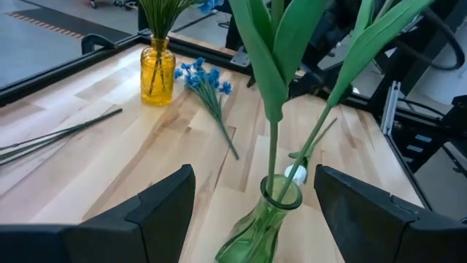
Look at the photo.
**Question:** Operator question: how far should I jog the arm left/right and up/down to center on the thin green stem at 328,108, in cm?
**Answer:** Right 6.1 cm, up 1.2 cm.

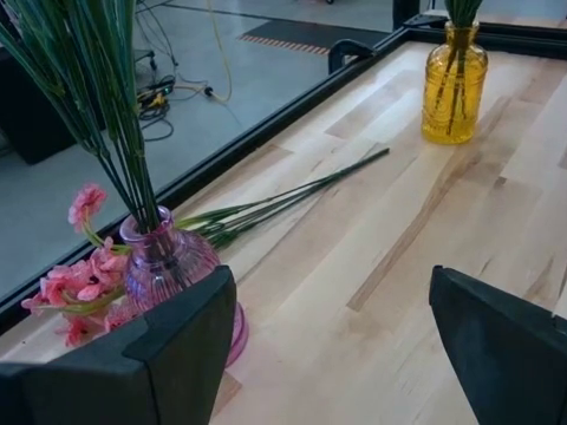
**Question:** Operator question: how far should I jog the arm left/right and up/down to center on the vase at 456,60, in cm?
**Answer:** Right 15.5 cm, up 7.3 cm.

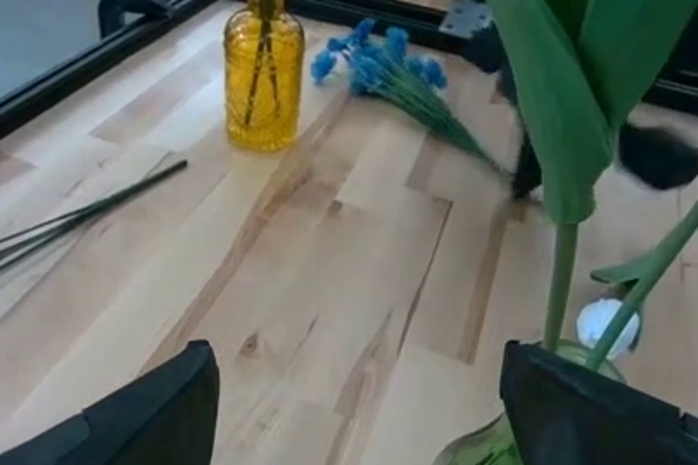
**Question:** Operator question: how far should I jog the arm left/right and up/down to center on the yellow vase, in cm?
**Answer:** Left 4.9 cm, up 7.7 cm.

